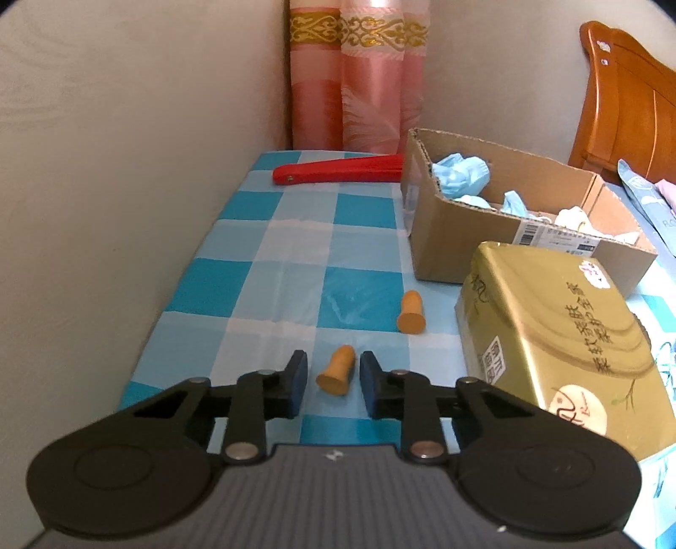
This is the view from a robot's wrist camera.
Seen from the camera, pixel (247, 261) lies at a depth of 23 cm.
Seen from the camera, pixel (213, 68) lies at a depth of 22 cm.
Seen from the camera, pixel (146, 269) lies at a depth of 18 cm.
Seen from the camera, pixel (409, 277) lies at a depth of 22 cm.
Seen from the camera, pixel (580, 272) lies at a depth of 14 cm.
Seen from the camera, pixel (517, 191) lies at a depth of 28 cm.
